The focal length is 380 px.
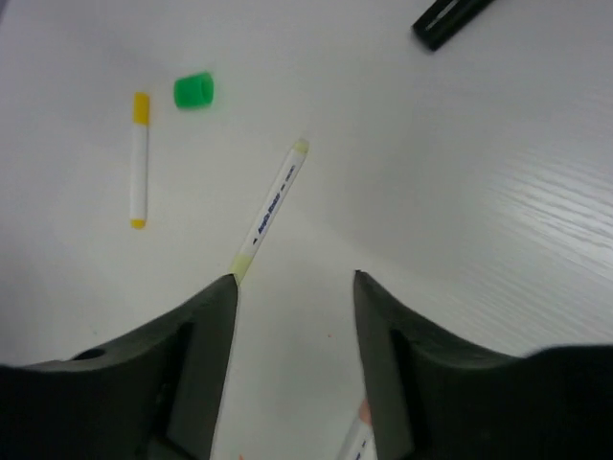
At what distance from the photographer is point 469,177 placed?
9.26 inches

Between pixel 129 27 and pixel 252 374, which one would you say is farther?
pixel 129 27

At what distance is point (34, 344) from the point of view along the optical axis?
0.374 m

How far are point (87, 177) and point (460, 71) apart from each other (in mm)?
343

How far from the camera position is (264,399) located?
27.3cm

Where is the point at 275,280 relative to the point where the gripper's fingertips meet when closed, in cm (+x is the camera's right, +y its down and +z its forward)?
(-1.9, 1.6, 13.0)

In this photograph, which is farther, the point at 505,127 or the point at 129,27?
the point at 129,27

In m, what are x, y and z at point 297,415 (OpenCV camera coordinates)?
(-0.008, 0.127, 0.263)

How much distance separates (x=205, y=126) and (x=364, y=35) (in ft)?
0.477

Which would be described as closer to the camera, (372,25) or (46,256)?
(372,25)

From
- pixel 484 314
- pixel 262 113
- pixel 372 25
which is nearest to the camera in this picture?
pixel 484 314

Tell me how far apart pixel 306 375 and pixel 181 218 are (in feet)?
0.533

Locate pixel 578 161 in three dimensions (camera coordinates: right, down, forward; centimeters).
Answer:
(15.4, -4.1, 21.4)

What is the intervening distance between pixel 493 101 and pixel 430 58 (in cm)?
5.1

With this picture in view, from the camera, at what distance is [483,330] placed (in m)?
0.224

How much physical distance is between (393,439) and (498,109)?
0.219 meters

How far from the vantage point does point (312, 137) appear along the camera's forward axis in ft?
0.916

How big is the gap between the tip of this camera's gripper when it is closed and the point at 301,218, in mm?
131

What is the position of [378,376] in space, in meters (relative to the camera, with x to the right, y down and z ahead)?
(0.017, 0.035, 0.093)

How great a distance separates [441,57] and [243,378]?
26.5 cm

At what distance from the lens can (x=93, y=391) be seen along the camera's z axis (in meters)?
0.049

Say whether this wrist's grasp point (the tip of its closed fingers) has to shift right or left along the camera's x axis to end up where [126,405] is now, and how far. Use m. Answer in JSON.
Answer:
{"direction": "left", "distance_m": 0.023}

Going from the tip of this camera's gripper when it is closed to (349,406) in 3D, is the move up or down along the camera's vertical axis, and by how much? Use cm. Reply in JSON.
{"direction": "down", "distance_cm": 9.6}

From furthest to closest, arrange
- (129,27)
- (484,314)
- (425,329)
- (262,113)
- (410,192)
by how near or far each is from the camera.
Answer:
1. (129,27)
2. (262,113)
3. (410,192)
4. (484,314)
5. (425,329)

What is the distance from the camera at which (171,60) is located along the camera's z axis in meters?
0.340

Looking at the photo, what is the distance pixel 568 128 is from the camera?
217mm

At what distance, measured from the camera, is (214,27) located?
326 millimetres
